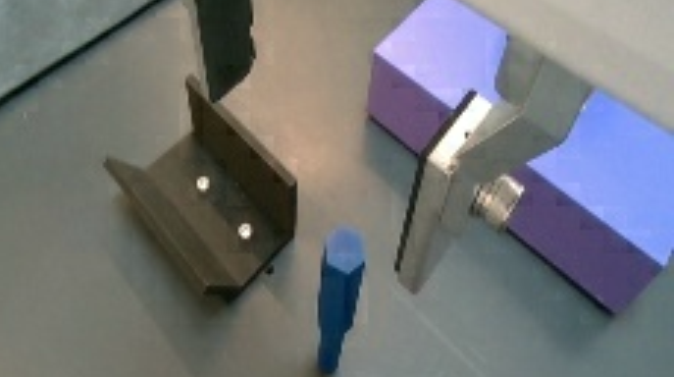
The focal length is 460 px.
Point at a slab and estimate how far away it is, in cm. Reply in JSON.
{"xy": [610, 187], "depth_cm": 31.3}
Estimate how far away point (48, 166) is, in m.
0.39
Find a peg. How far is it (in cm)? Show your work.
Location: (339, 301)
Opposite edges: (317, 298), (358, 302)
Size in pixels = sqrt((358 - 317)^2 + (302 - 298)^2) = 41 px
Actual size ≈ 2.3 cm
Depth = focal length * actual size / size in pixels = 460 * 2.3 / 41 = 25.8 cm
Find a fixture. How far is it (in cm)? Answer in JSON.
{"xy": [210, 201], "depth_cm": 36.6}
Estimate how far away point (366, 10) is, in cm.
48.7
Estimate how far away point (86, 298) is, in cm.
33.5
